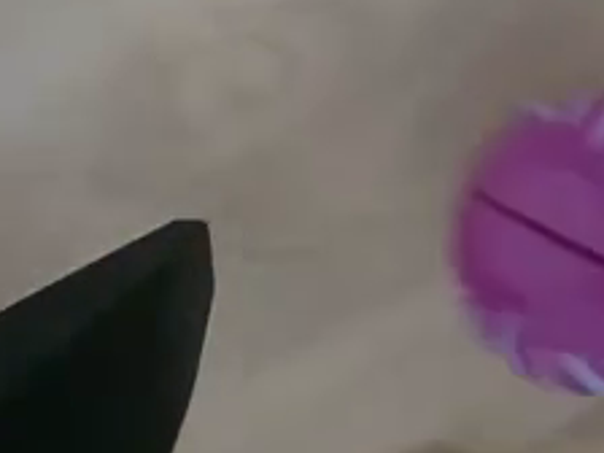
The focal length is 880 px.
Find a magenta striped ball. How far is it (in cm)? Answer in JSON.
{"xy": [599, 244], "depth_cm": 14.5}
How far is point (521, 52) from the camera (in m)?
0.18
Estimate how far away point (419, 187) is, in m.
0.19
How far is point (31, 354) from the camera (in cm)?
7.0
